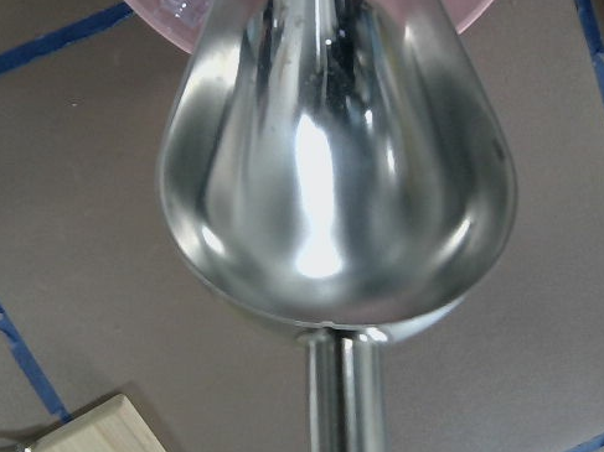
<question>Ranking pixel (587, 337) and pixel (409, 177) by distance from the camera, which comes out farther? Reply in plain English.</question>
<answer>The farther one is pixel (587, 337).</answer>
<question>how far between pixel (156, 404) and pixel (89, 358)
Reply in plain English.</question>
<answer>roughly 5.2 cm</answer>
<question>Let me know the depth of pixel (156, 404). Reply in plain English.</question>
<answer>Around 37.1 cm.</answer>
